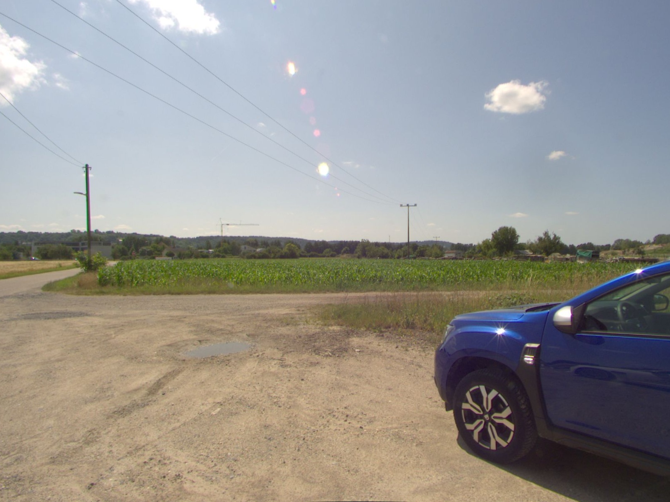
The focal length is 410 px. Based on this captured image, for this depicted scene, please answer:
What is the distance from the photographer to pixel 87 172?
33095mm

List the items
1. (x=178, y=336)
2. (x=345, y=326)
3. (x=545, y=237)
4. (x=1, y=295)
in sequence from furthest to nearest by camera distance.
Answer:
(x=545, y=237) → (x=1, y=295) → (x=345, y=326) → (x=178, y=336)

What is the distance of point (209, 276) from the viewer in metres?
22.0

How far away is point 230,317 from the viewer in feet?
33.8

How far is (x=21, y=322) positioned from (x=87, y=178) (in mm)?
27248

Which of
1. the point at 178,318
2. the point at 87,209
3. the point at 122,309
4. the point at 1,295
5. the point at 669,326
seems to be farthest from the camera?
the point at 87,209

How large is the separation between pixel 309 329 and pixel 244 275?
1263 centimetres

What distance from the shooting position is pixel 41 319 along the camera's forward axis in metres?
10.1

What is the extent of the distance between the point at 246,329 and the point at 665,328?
7287mm

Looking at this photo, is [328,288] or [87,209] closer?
[328,288]

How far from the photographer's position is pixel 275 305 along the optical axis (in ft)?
42.8

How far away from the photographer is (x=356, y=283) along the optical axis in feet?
57.2

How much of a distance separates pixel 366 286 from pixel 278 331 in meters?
9.08

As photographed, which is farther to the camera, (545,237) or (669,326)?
(545,237)

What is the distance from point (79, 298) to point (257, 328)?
931 cm

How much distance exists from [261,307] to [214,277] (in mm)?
9861

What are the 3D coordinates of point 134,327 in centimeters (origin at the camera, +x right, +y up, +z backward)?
(-430, -159, -906)

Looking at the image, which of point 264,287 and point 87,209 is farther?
point 87,209

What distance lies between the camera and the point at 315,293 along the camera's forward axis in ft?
52.4

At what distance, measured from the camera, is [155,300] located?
14199mm

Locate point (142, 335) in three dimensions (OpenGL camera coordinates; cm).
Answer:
(-376, -160, -823)

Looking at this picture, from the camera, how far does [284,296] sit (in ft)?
49.7

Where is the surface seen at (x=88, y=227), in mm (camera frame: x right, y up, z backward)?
(-19151, 1712, -33122)
